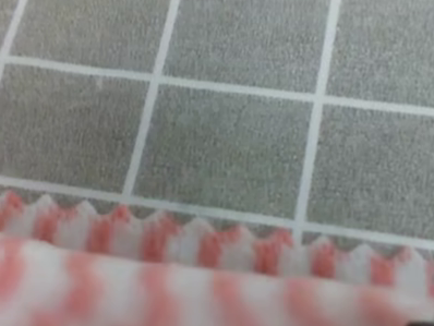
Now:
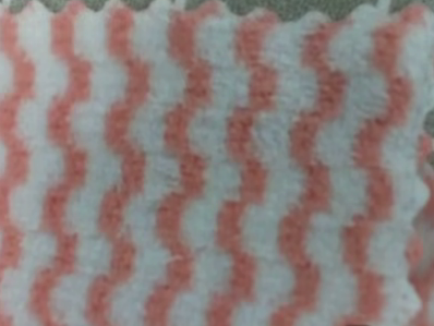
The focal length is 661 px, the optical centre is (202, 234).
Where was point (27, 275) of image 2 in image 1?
out of view
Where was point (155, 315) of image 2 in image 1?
out of view
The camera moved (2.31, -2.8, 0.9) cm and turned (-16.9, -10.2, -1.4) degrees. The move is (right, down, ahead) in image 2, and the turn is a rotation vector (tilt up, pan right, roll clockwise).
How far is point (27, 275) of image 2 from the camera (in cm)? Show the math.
Same point in image 1: out of view, so can't triangulate
Depth: about 16.2 cm
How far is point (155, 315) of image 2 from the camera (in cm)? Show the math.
Same point in image 1: out of view, so can't triangulate
Depth: about 15.4 cm
